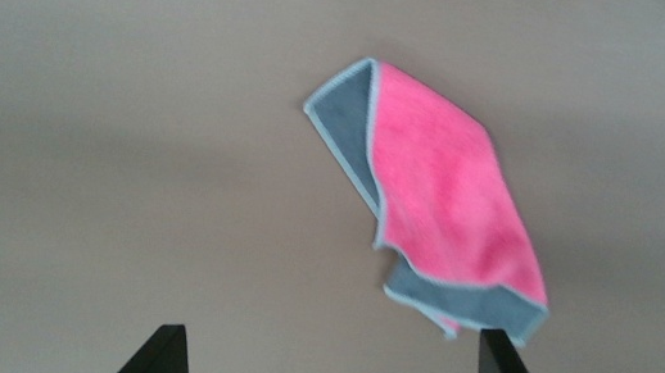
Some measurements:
Give the along-axis distance from the fingertip plane to the towel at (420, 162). Reply in plain English. Answer: Close to 22.9 cm.
My fingers vs the towel: how far apart, left to right? Reply in plain English. Answer: 5.2 cm right, approximately.
Determine the vertical component, in the gripper camera image, of the towel's offset from the gripper's pointing line. Reply in plain English. Answer: It's 3.1 cm up.
